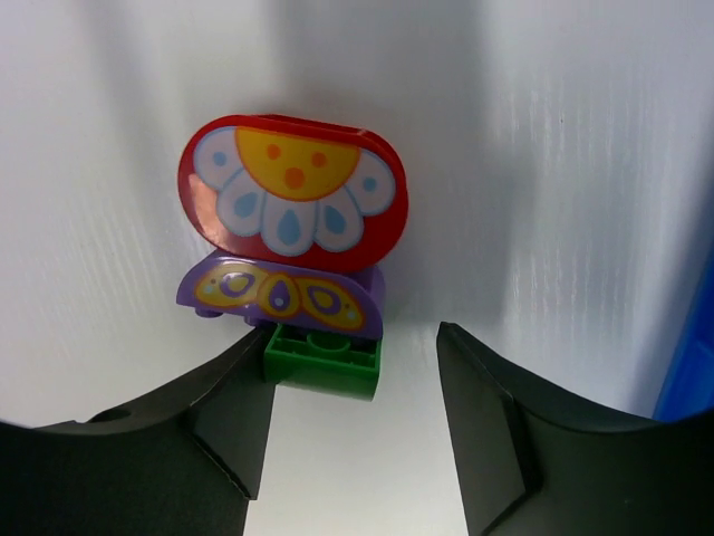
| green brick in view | Yes. |
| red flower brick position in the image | (292,189) |
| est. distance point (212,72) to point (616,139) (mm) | 128 |
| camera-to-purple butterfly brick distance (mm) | 125 |
